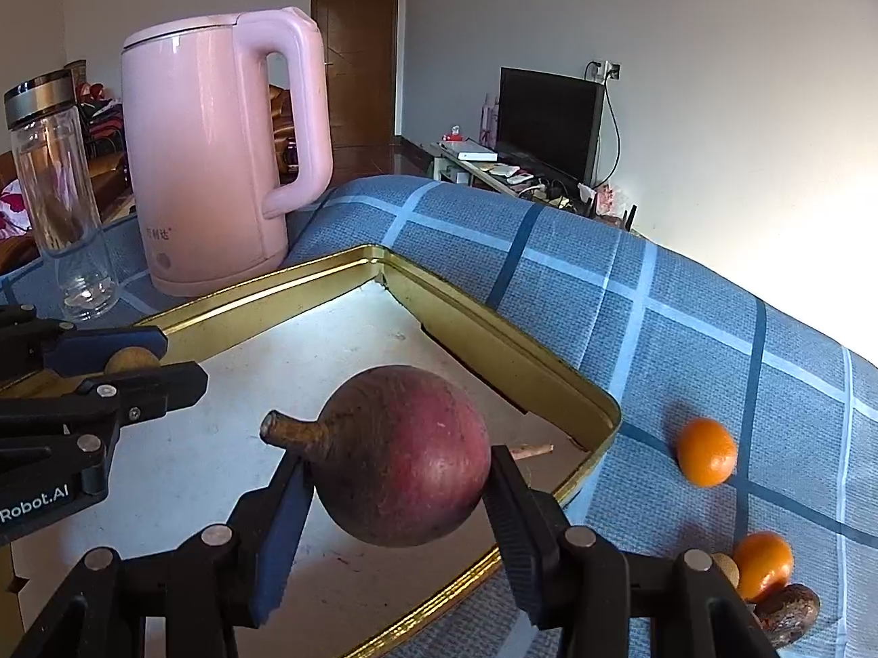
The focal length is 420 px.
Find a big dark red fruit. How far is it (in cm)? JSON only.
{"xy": [404, 464], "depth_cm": 8.8}
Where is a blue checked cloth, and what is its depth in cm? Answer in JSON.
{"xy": [695, 356], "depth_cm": 23.3}
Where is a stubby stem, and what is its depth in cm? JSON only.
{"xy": [292, 434], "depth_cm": 9.2}
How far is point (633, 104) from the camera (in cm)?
122.6
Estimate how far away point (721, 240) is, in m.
1.026
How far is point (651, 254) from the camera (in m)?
0.276
